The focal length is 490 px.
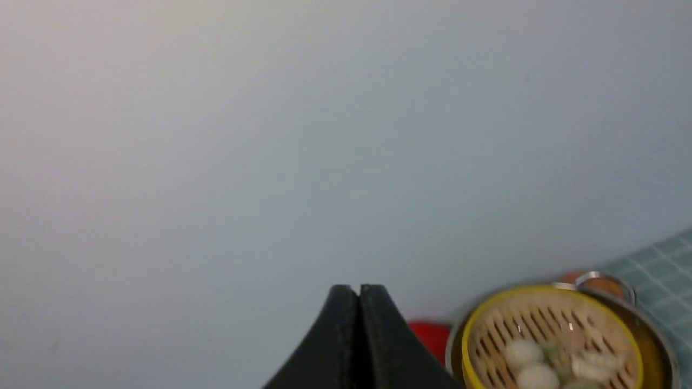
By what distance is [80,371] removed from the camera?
2.164ft

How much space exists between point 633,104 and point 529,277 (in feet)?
1.000

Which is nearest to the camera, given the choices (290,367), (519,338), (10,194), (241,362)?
(290,367)

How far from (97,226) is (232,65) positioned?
241 millimetres

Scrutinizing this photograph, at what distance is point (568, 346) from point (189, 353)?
502mm

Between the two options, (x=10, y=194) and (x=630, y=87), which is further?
(x=630, y=87)

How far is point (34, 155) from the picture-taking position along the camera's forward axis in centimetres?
49.1

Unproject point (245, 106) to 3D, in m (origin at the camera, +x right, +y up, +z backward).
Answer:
(-0.111, 0.101, -0.524)

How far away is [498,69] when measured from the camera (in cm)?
58.5

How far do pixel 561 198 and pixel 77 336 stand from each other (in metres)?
0.695

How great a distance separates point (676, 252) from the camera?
0.794 meters

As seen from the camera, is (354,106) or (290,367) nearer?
(290,367)

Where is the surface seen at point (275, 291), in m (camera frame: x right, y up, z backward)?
(-0.100, -0.125, -0.671)

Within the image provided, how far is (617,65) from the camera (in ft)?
2.054

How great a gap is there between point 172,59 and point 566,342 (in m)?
0.554

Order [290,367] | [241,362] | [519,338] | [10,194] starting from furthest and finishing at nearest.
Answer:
[241,362] > [519,338] > [10,194] > [290,367]

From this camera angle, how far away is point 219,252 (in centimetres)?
61.2

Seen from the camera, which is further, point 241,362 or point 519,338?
point 241,362

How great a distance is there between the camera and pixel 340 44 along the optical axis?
0.517 meters

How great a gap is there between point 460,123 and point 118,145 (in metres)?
0.395

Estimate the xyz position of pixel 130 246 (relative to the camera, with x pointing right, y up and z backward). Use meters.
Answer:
(-0.257, -0.054, -0.576)

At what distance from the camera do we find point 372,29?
1.700 ft

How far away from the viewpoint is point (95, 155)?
0.508 m
